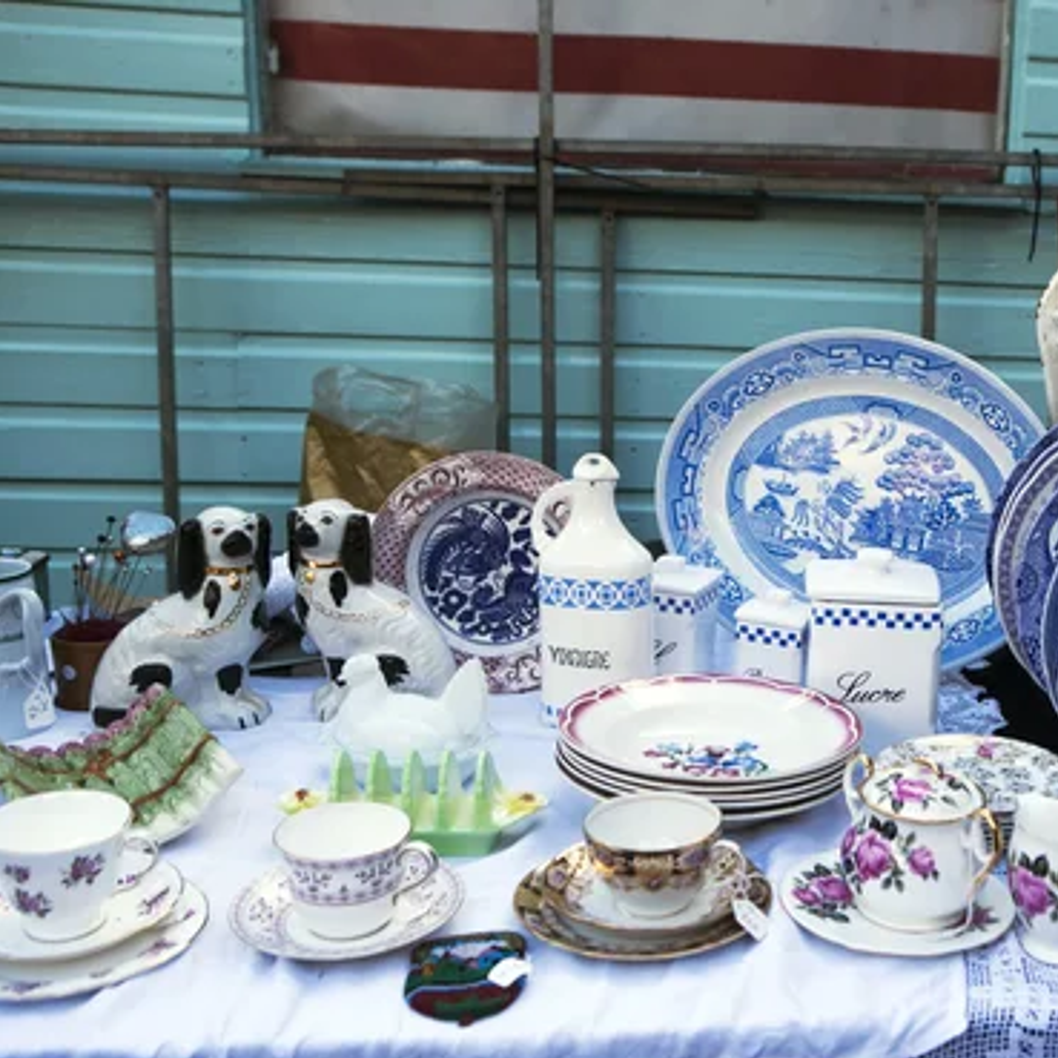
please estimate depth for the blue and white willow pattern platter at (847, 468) The range from the camera to the blue and white willow pattern platter at (847, 468) is 195.4 centimeters.
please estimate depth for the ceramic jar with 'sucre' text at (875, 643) The range from the camera to the ceramic jar with 'sucre' text at (875, 643) is 168.6 centimeters.
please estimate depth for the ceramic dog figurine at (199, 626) The range from the camera to the ceramic dog figurine at (199, 626) is 167.4 centimeters.
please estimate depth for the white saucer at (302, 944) The range from the camera to the white saucer at (302, 944) is 139.9 centimeters.
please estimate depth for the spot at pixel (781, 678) The range from the camera to the spot at pixel (781, 678) is 173.3 centimeters.
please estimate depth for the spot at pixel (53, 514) The range from the camera to the spot at pixel (53, 514) is 248.5 centimeters.
